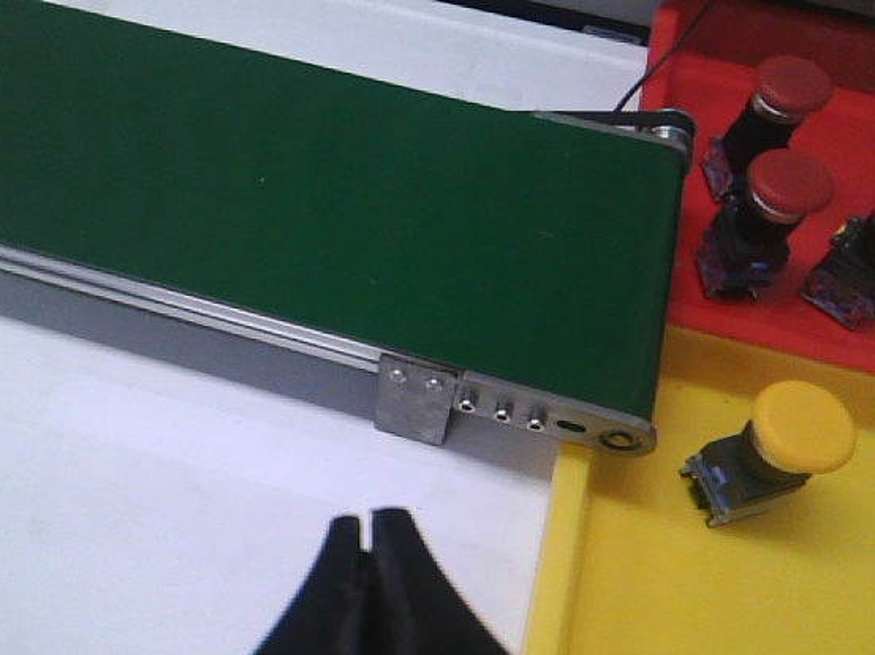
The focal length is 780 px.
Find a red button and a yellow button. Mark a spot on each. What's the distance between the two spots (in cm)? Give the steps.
Red button: pixel (791, 86), depth ≈ 39.3 cm
Yellow button: pixel (803, 426), depth ≈ 29.7 cm
Gap in the image plane ≈ 16.9 cm
Depth gap = 39.3 - 29.7 = 9.6 cm
Total distance = √(gap in the image plane² + depth gap²) = √(16.9² + 9.6²) = 19.4 cm
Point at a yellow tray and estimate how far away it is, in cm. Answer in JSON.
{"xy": [701, 641], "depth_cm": 33.0}
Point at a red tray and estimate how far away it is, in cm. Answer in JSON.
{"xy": [708, 78], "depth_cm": 50.2}
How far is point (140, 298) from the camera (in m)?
0.336
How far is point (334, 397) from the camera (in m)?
0.383
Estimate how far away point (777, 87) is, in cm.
39.4
